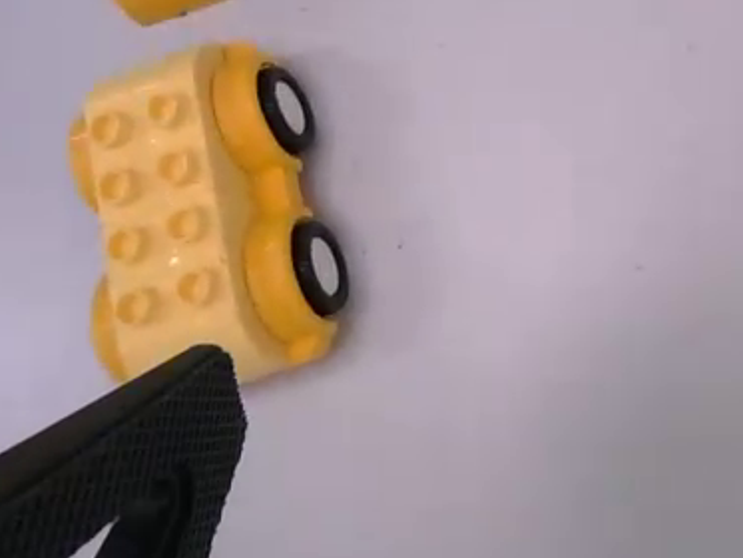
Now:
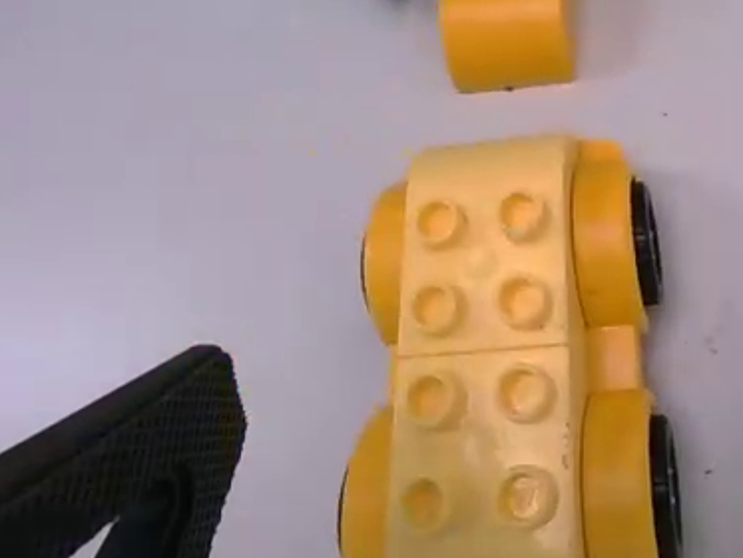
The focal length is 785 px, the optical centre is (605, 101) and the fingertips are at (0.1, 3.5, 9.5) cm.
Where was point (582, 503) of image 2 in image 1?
[246, 284]
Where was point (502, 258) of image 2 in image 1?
[157, 142]
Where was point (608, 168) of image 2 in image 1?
[241, 63]
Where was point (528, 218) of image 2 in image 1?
[170, 112]
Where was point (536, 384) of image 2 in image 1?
[195, 217]
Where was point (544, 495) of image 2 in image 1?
[210, 283]
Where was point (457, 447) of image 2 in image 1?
[147, 269]
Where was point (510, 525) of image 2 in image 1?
[189, 305]
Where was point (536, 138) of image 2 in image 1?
[180, 53]
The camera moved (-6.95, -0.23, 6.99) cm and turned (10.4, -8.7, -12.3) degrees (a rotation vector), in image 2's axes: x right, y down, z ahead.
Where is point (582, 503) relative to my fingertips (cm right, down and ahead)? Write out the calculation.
Match in image 1: (246, 284)
Lens distortion: small
With the camera's turn undone = (246, 284) rotated by (-10.4, 8.7, 12.3) degrees = (322, 356)
Parallax in x = 322 - 582 = -260 px
Pixels from centre = 322 - 605 = -283 px
Depth = (focal length * move right - pixels from centre * move ahead) / parallax = (785 * (-6.95) - (-283) * 6.99) / (-260) = (-5455.75 - (-1978.17)) / (-260) = -3477.58 / (-260) = 13.4 cm
Right of the camera = (x - centre x) * depth / focal length = (582 - 605) * 13.4 / 785 = -0.4 cm
Down from the camera = (y - centre y) * depth / focal length = (503 - 101) * 13.4 / 785 = 6.9 cm
From the fingertips = (right, down, depth) - fingertips = (-0.4, 6.9, 13.4) - (0.1, 3.5, 9.5) = (-0.5, 3.4, 3.9) cm
Between the fingers? no
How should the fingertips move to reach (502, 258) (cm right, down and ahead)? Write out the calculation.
Match in image 1: (157, 142)
Lens distortion: small
With the camera's turn undone = (157, 142) rotated by (-10.4, 8.7, 12.3) degrees = (284, 199)
Parallax in x = 284 - 502 = -218 px
Pixels from centre = 284 - 605 = -321 px
Depth = (focal length * move right - pixels from centre * move ahead) / parallax = (785 * (-6.95) - (-321) * 6.99) / (-218) = (-5455.75 - (-2243.79)) / (-218) = -3211.96 / (-218) = 14.7 cm
Right of the camera = (x - centre x) * depth / focal length = (502 - 605) * 14.7 / 785 = -1.9 cm
Down from the camera = (y - centre y) * depth / focal length = (258 - 101) * 14.7 / 785 = 2.9 cm
From the fingertips = (right, down, depth) - fingertips = (-1.9, 2.9, 14.7) - (0.1, 3.5, 9.5) = (-2.0, -0.6, 5.2) cm
Between the fingers? no
